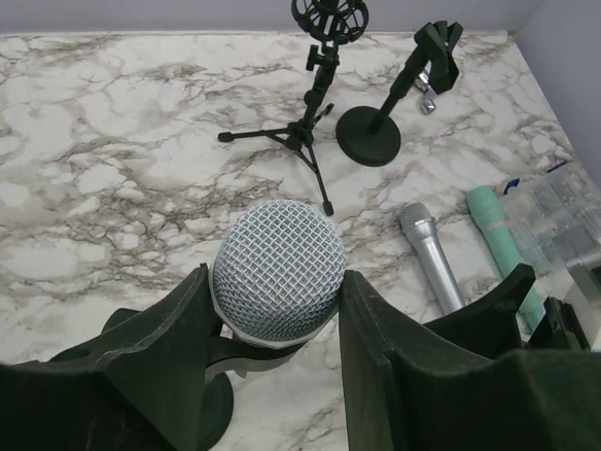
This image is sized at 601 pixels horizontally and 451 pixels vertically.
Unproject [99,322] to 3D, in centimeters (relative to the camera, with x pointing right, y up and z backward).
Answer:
(-23.3, -11.3, -46.2)

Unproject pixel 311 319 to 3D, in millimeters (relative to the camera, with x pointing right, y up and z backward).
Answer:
(4, -31, -132)

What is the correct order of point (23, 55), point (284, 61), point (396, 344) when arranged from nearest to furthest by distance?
point (396, 344)
point (23, 55)
point (284, 61)

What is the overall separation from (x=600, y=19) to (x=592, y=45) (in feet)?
0.14

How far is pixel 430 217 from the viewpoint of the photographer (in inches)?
22.62

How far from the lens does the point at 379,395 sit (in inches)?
2.87

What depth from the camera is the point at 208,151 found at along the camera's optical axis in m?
0.58

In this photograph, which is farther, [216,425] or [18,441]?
[216,425]

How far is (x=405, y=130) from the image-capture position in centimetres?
68.8

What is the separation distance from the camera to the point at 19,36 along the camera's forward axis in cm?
58.1

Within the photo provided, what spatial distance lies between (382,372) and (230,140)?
21.79 inches

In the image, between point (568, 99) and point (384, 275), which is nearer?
point (384, 275)

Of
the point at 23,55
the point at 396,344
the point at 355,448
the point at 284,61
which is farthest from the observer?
the point at 284,61

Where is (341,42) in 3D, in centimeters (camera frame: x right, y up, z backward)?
(4.7, 21.2, -46.8)

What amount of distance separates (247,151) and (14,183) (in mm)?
301

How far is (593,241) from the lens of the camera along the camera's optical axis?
252 mm

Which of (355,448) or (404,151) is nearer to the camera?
(355,448)

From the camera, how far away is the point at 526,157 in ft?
2.41

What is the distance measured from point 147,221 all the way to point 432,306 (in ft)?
1.34

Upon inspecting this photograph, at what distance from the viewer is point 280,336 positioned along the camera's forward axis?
0.13 m

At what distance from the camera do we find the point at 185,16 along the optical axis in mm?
642

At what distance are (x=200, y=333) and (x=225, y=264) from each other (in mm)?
27

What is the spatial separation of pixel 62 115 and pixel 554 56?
91.0 centimetres
